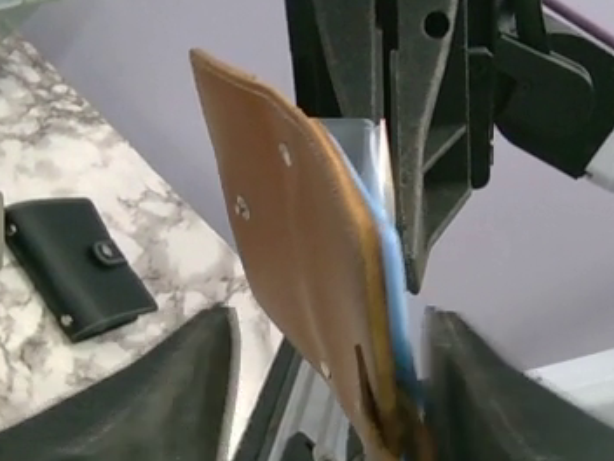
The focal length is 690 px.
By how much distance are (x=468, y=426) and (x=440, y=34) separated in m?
0.143

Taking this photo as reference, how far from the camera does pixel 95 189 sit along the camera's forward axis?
60.2 centimetres

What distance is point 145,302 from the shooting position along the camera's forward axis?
0.512 m

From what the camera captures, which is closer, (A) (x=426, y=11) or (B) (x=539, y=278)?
(A) (x=426, y=11)

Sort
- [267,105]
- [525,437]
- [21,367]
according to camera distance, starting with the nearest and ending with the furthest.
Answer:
[525,437] < [267,105] < [21,367]

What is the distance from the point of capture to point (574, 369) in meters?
0.424

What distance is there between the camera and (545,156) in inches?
12.60

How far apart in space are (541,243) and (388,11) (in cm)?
53.4

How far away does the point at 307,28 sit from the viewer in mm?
232

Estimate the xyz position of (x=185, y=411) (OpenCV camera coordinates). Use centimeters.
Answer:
(-1.9, 2.8, 10.7)

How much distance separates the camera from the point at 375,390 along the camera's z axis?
119 mm

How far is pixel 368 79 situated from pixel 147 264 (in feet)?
1.385

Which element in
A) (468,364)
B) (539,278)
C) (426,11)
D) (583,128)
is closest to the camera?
(468,364)

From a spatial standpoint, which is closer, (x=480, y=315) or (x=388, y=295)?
(x=388, y=295)

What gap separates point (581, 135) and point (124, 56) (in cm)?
51.8

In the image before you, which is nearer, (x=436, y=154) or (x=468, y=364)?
(x=468, y=364)

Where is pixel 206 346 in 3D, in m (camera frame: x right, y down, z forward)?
(-0.017, 0.020, 0.120)

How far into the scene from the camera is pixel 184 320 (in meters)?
0.577

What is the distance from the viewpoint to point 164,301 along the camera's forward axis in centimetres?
57.4

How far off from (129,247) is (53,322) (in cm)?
13.0

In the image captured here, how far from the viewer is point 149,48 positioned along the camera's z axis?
700 mm

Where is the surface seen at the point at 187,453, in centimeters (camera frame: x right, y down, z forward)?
(-1.9, 3.5, 10.8)

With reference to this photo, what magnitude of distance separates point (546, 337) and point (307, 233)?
64.7 cm
